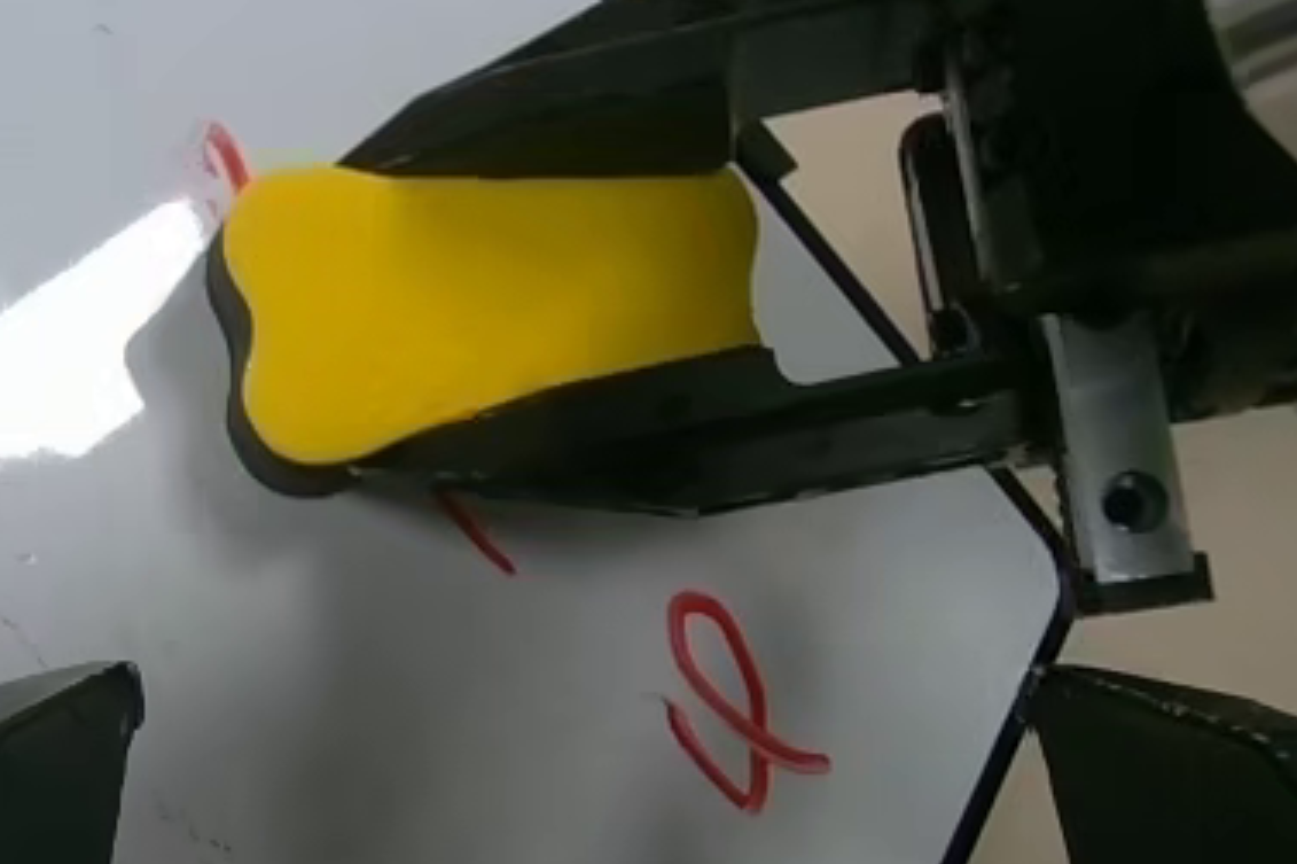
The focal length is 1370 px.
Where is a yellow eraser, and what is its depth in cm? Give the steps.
Position in the image: (479, 314)
Endpoints: (247, 322), (751, 283)
Apparent size = √((751 − 247)² + (322 − 283)²) = 506 px
Real size ≈ 6.1 cm
Distance from the camera = focal length × real size ÷ apparent size = 1370 × 6.1 ÷ 506 = 16.5 cm
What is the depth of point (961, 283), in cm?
15.0
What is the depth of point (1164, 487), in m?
0.137
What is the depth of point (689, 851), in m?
0.187
